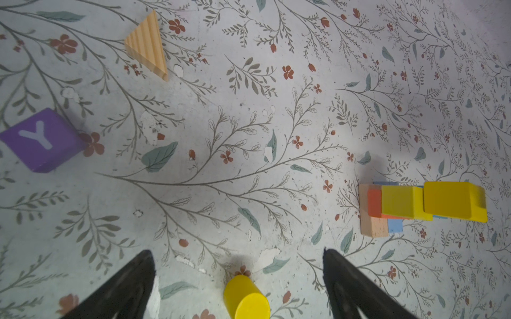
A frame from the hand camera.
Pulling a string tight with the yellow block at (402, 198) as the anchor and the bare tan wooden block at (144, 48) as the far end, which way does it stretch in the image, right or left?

left

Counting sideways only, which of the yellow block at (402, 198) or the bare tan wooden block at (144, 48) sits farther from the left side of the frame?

the yellow block

